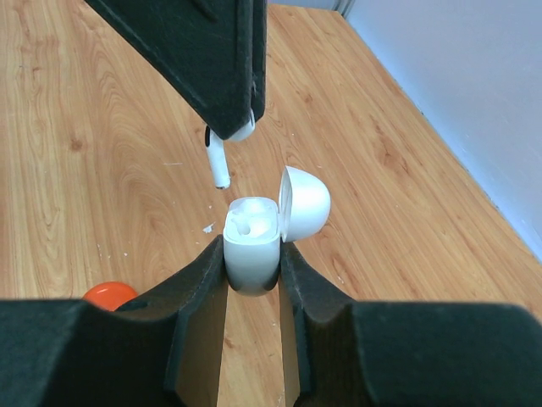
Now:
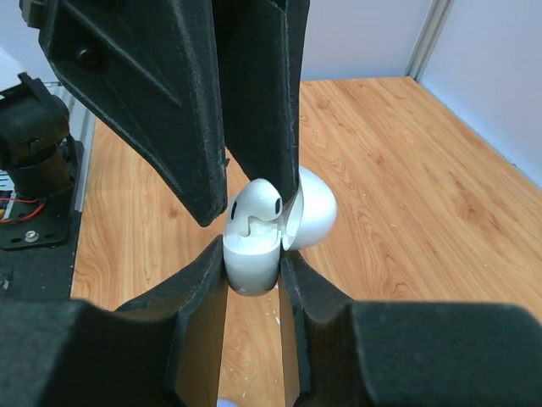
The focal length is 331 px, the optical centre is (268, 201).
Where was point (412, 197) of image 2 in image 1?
[337, 139]
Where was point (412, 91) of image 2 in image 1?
[340, 27]
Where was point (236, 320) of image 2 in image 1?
[162, 267]
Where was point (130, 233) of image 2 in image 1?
[18, 169]
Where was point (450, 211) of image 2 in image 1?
[370, 154]
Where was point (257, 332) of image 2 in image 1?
hidden
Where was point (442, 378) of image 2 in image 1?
on the gripper
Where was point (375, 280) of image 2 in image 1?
hidden
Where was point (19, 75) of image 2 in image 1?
out of view
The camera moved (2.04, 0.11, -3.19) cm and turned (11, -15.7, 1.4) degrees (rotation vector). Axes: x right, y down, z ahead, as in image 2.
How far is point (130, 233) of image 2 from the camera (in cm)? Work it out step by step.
Match in image 1: (18, 169)
Lens distortion: small
Corrected for the turn = (18, 169) rotated by (-11, 15.7, -1.4) degrees = (139, 237)
Shift in x = 139 - 130 = 9 px, too small to triangulate
Estimated depth ≈ 41.4 cm
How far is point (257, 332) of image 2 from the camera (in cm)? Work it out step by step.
Match in image 1: hidden, so can't triangulate
Estimated depth ≈ 34.2 cm
